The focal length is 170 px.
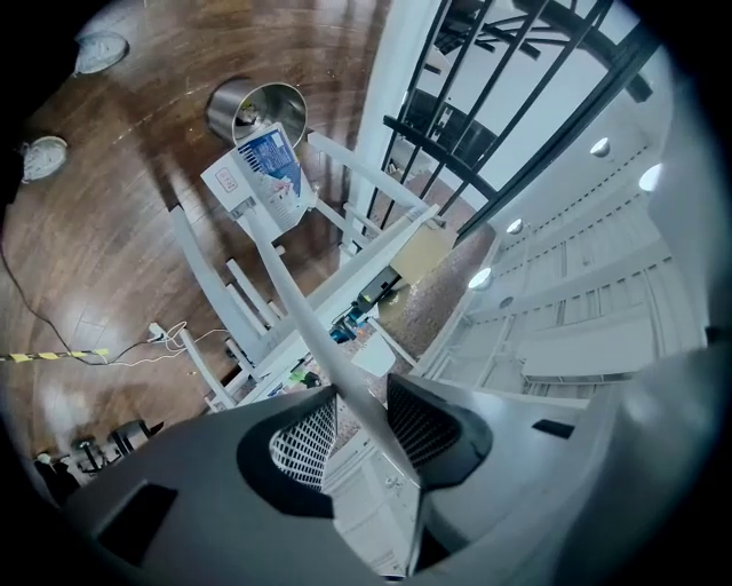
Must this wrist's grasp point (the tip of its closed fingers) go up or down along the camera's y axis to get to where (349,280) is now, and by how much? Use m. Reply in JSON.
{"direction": "up", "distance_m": 0.081}

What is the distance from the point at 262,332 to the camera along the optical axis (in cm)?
102.1

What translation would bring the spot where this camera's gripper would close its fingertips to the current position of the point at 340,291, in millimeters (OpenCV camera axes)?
(-75, -54, 336)

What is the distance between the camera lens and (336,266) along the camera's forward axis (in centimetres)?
258.3

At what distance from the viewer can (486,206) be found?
2.615 ft

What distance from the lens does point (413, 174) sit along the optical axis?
4.938 m

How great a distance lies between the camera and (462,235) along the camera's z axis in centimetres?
102.4

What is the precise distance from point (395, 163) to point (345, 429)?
275.11 inches

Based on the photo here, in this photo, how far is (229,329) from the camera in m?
0.383

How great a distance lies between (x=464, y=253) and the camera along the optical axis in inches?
181.93

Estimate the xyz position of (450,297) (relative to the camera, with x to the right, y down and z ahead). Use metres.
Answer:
(2.153, 0.143, 4.162)

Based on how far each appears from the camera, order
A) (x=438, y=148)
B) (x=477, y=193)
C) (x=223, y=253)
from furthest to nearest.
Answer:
1. (x=477, y=193)
2. (x=223, y=253)
3. (x=438, y=148)

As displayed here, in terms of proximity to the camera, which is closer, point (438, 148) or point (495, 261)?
point (438, 148)

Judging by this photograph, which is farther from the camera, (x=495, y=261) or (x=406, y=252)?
(x=495, y=261)

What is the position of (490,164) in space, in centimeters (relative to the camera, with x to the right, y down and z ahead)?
(365.5, -375.2, 373.9)

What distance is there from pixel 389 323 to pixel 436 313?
1234mm

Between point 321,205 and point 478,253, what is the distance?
529.3cm

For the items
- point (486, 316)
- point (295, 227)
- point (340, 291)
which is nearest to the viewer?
point (340, 291)

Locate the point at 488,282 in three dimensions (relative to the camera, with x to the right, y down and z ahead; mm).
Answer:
(2124, -161, 2617)

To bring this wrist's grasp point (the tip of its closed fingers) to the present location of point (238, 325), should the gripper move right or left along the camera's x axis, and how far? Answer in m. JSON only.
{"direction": "left", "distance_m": 0.345}

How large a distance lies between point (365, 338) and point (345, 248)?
6.594ft

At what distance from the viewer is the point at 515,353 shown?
1.808m

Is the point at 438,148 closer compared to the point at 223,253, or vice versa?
the point at 438,148

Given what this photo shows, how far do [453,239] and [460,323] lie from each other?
162.48 inches

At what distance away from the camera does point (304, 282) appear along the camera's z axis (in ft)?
6.865

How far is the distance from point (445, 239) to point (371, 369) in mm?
700

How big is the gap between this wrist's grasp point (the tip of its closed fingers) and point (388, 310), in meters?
0.653
